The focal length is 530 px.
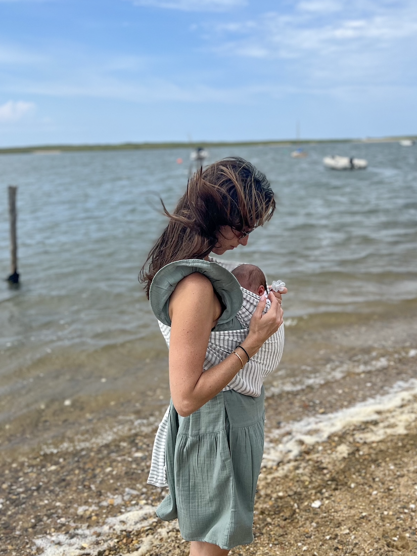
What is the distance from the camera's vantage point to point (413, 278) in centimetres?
1184

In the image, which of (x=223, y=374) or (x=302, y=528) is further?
(x=302, y=528)

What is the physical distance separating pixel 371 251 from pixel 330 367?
8893 mm

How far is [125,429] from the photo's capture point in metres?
5.73

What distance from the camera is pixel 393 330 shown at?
839 cm

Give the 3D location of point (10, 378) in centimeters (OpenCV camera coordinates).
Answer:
(-271, 138, 745)

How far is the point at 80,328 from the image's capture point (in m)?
9.49

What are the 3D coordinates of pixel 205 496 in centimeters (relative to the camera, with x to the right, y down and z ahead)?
(-1, 87, 214)

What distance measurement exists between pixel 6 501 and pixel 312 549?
8.63 ft

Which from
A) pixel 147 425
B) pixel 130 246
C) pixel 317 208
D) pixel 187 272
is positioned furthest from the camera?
pixel 317 208

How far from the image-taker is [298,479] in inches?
170

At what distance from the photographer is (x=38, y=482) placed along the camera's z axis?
4840 mm

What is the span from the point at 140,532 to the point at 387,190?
33.4m

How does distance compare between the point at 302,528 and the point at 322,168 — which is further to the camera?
the point at 322,168

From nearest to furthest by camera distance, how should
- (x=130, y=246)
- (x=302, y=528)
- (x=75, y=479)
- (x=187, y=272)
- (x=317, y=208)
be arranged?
(x=187, y=272) < (x=302, y=528) < (x=75, y=479) < (x=130, y=246) < (x=317, y=208)

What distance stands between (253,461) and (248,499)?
16cm

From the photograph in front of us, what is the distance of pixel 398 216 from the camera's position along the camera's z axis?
22145 mm

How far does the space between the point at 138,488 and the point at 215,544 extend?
8.38ft

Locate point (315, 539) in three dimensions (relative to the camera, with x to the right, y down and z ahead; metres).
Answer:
(0.71, 1.72, 3.51)

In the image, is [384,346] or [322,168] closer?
[384,346]

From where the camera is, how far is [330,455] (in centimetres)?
464

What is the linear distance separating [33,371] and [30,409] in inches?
50.0

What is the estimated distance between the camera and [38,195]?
38726mm
